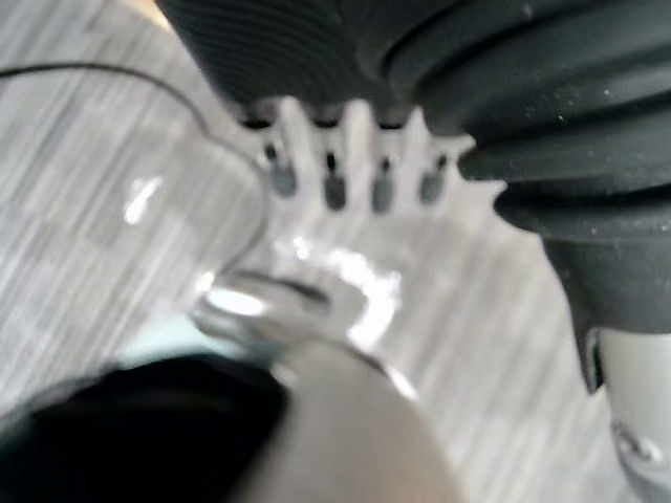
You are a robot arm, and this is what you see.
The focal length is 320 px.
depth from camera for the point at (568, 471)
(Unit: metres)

0.74

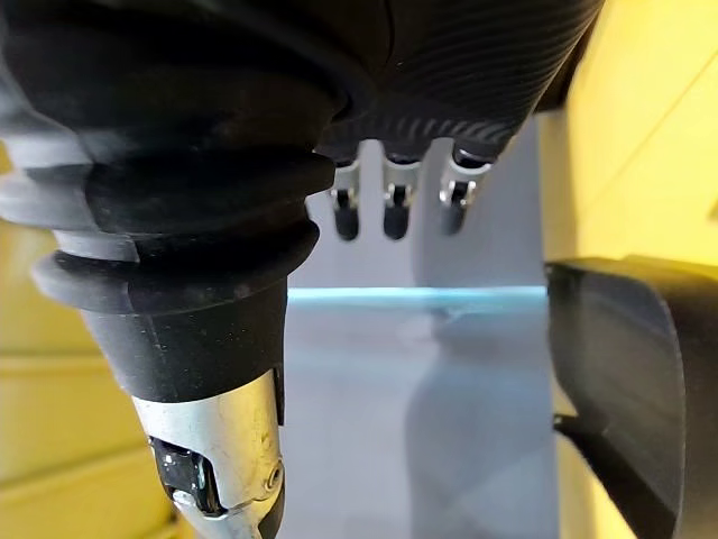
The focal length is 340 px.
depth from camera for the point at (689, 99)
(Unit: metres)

0.22

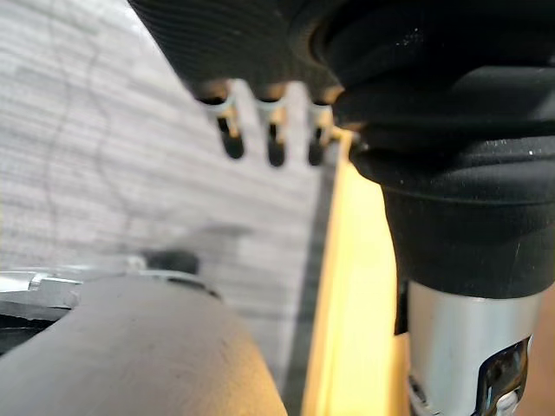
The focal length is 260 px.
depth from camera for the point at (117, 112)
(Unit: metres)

0.52

